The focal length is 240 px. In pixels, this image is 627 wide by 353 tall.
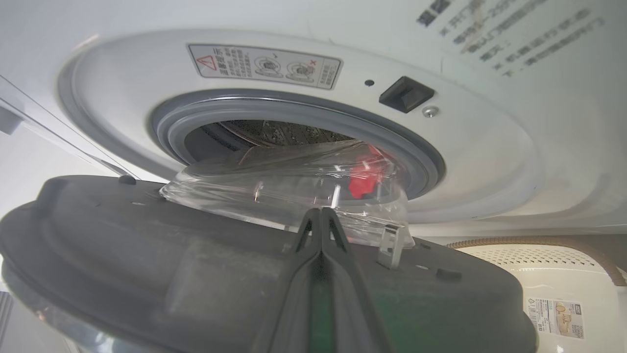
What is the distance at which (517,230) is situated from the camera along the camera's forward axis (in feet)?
1.150

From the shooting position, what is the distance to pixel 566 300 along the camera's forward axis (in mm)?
368

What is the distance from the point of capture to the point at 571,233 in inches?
11.67

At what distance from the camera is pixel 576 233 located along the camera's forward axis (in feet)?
0.960

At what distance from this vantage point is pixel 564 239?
302 millimetres

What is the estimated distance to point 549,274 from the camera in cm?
39.5
